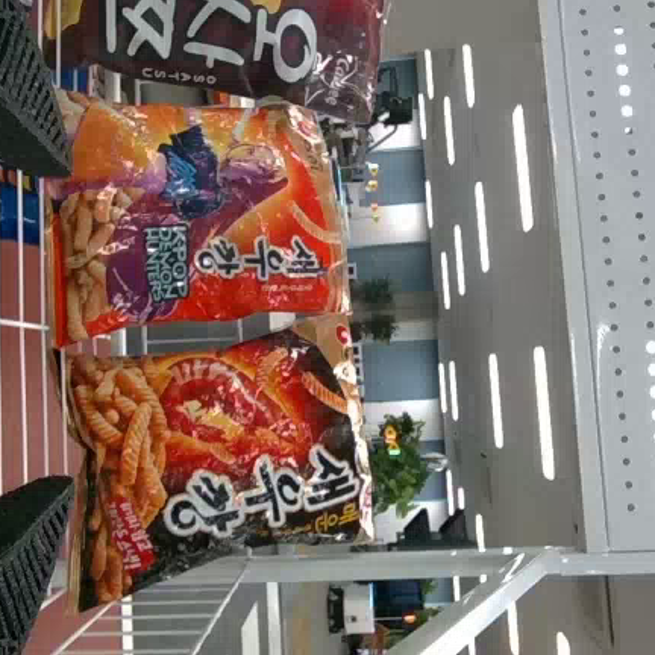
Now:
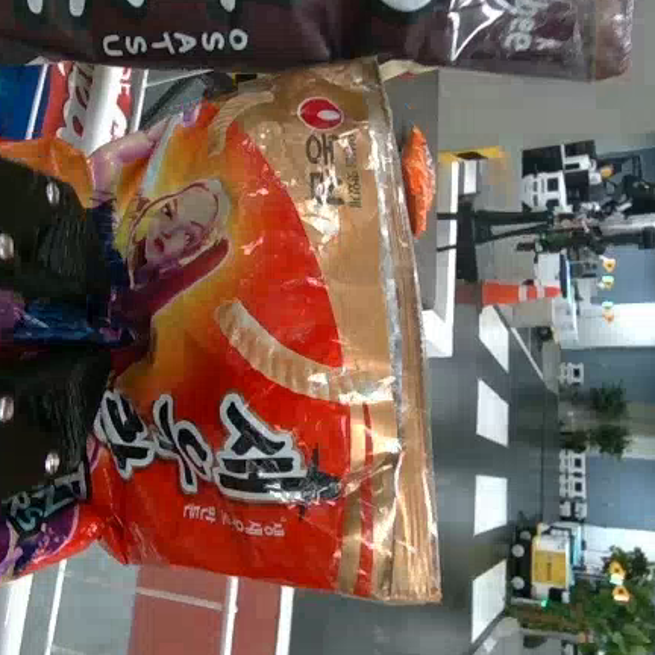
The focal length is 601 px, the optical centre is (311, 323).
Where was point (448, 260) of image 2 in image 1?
hidden
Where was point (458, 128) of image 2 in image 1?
hidden
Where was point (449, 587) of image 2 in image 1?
hidden
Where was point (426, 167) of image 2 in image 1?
hidden
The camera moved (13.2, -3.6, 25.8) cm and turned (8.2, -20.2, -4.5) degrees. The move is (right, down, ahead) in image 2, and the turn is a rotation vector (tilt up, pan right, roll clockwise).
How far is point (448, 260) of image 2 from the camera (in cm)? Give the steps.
Same point in image 1: hidden, so can't triangulate
Depth by eye ≈ 218.9 cm
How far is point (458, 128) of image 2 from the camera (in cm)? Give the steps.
Same point in image 1: hidden, so can't triangulate
Depth by eye ≈ 204.5 cm
